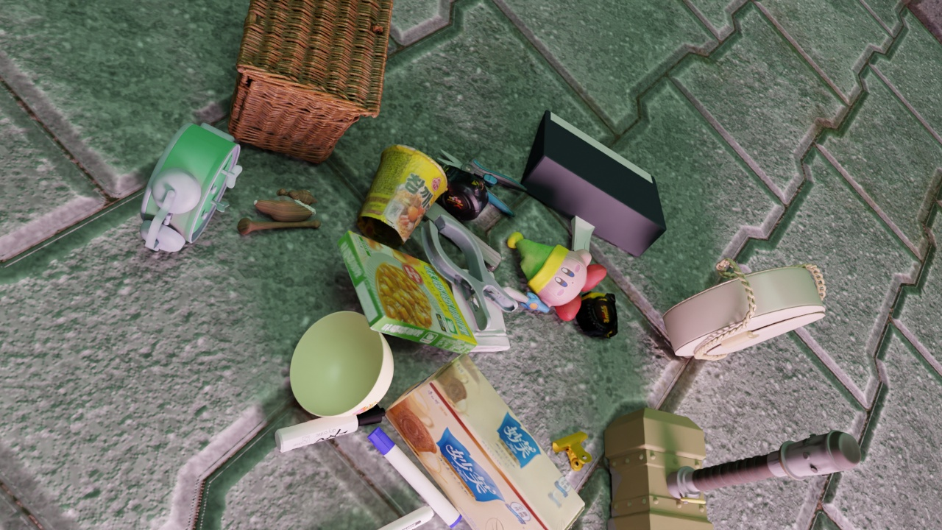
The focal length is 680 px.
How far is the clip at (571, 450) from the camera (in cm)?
88.5
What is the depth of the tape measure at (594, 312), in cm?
99.1
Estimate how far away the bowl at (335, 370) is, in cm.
76.3
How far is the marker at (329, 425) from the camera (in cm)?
75.7
